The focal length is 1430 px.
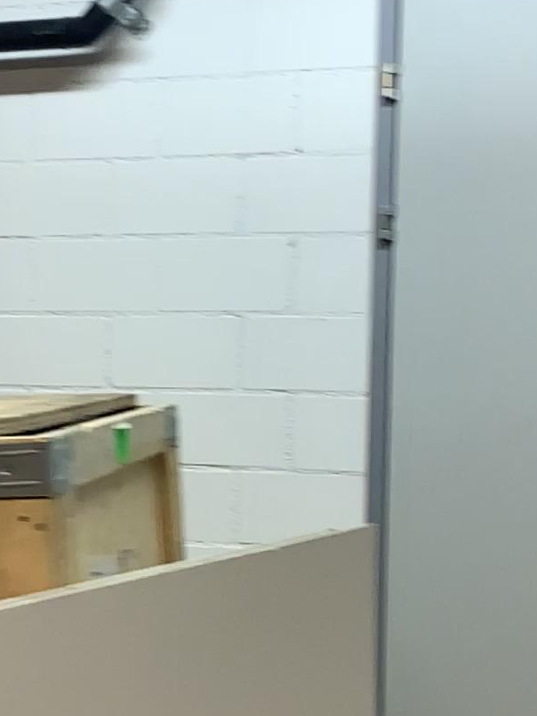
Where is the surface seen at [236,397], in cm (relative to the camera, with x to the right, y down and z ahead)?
(-6, 7, 272)

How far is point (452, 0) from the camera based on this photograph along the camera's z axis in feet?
8.57

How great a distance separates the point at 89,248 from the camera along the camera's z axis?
9.11ft

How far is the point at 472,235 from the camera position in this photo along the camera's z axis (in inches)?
103

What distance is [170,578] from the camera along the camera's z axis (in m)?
1.22

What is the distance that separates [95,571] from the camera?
50.6 inches

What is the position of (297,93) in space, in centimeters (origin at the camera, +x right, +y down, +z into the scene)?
(5, -49, 269)

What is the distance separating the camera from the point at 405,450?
2.63 meters

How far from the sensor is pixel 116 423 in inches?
54.5

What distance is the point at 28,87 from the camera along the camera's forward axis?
2.80m

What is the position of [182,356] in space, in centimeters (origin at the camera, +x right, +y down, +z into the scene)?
(-16, 0, 273)

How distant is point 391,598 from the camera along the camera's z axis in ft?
8.62
